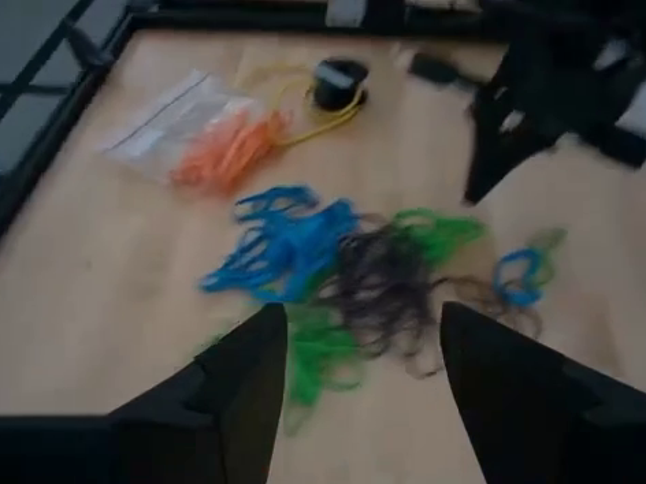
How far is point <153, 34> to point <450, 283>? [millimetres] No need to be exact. 550 mm
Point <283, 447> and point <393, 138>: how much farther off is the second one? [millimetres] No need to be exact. 191 mm
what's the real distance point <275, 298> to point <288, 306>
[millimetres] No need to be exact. 13 mm
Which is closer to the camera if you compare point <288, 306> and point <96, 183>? point <288, 306>
